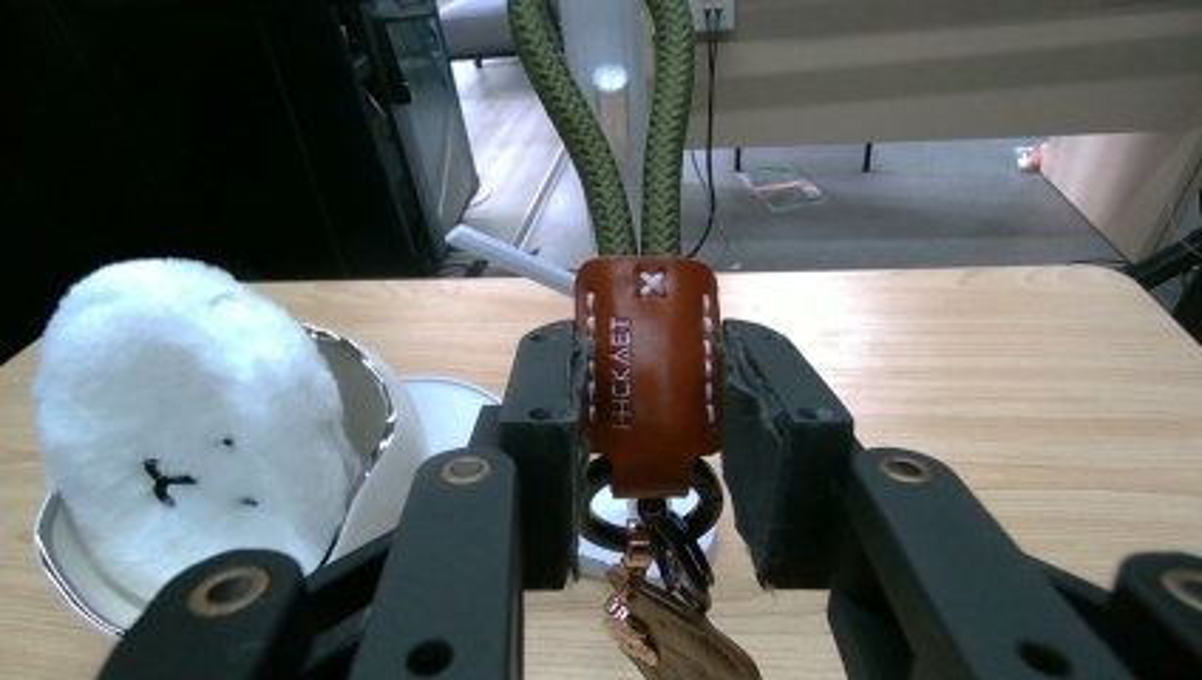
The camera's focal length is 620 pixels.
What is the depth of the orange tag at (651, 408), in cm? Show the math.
Actual span ≈ 3.7 cm
Edge pixels: (644, 258), (656, 496)
Span in the image = √((656 − 644)² + (496 − 258)²) = 238 px
Distance = focal length × actual span ÷ span in the image = 620 × 3.7 ÷ 238 = 9.6 cm
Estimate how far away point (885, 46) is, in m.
1.294
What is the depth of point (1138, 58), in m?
1.270
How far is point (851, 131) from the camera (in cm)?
140.9
